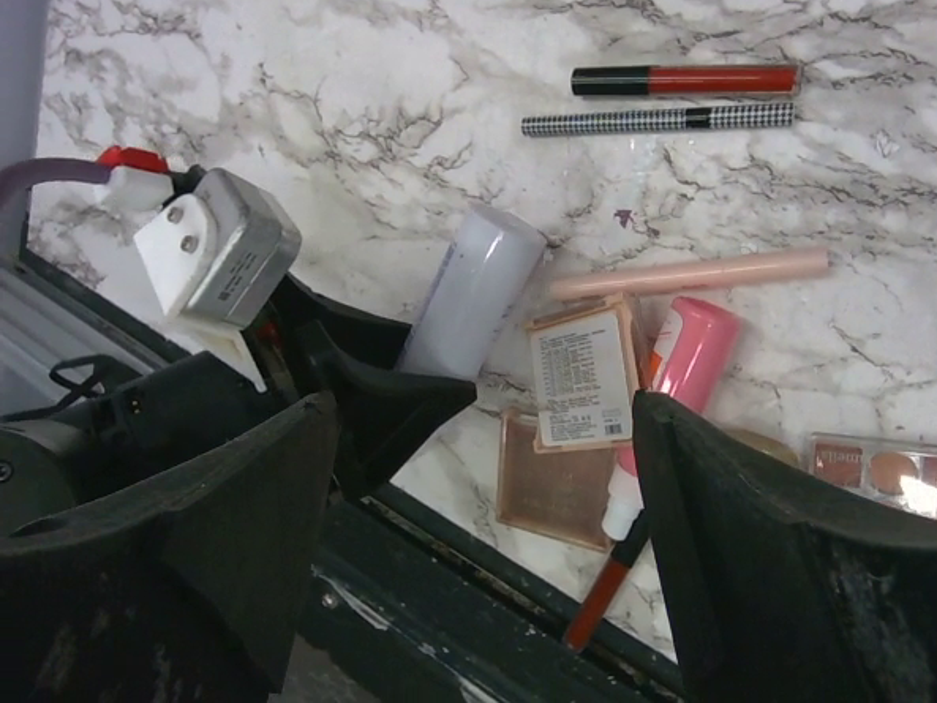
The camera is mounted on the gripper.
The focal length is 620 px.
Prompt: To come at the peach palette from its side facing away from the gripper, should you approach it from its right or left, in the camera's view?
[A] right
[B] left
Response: [A] right

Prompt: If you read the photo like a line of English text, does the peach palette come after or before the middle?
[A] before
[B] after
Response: [B] after

